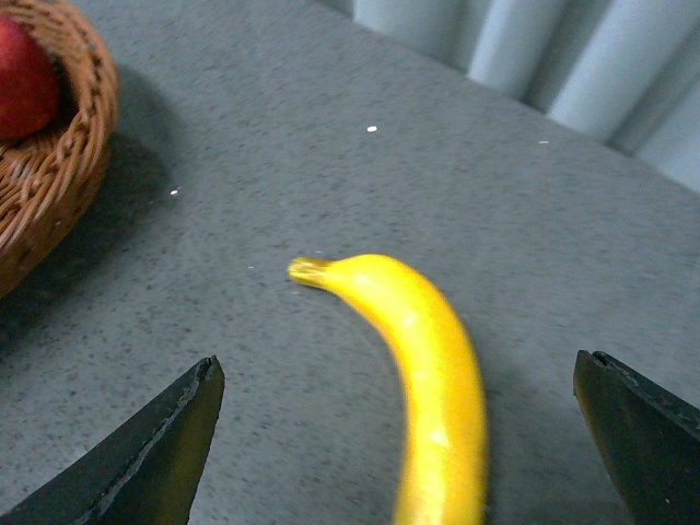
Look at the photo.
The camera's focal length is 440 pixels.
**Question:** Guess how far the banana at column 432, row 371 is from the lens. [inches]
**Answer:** 7.9 inches

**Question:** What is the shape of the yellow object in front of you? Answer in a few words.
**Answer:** Long and curved

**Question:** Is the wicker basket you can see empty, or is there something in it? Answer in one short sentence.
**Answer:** The basket has a round red object in it.

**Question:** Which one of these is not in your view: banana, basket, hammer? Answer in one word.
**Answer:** Hammer

